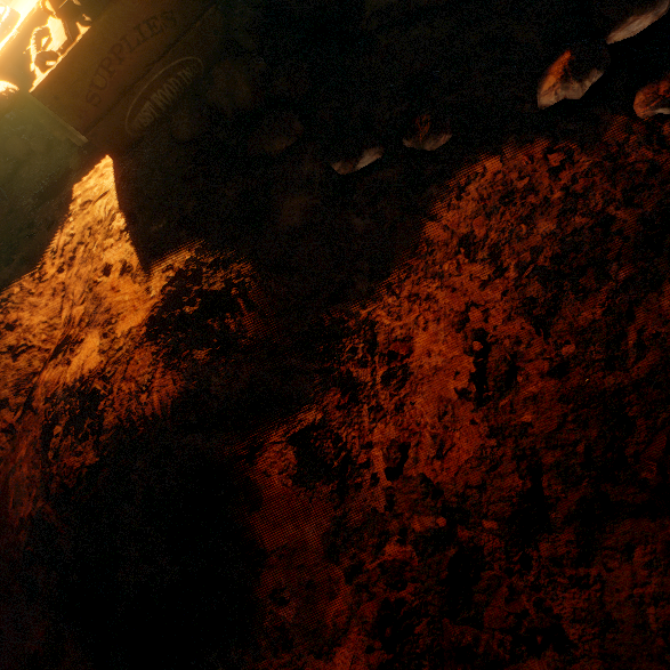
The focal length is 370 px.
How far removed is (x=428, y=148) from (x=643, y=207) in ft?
2.39

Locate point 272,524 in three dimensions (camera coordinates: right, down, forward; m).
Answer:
(-0.22, 0.65, 1.24)

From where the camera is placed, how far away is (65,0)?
6.51ft

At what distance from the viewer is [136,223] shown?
5.98ft

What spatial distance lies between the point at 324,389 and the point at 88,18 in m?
2.32

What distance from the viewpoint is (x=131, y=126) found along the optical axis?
2248 millimetres

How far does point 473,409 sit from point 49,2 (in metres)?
2.98

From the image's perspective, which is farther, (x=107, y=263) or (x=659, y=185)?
(x=107, y=263)

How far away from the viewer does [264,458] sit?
4.22 feet

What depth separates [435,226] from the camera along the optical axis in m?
1.39

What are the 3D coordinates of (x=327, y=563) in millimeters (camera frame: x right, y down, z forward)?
(-27, 746, 1178)

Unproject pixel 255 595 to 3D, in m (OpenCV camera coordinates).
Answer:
(-0.27, 0.88, 1.21)

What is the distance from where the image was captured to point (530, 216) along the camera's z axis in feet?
4.08

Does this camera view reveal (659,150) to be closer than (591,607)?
No

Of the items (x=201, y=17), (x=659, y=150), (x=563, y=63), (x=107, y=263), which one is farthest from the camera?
(x=201, y=17)

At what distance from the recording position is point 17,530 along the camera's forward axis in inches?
61.1

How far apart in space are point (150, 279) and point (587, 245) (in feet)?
5.57

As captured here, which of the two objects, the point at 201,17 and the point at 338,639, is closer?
the point at 338,639

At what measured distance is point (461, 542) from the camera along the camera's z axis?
3.42ft

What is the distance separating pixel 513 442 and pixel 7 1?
162 inches

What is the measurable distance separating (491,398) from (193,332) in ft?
3.75

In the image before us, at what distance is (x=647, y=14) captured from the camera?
47.5 inches

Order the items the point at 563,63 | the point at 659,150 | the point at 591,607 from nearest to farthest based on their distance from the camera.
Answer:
the point at 591,607 → the point at 659,150 → the point at 563,63
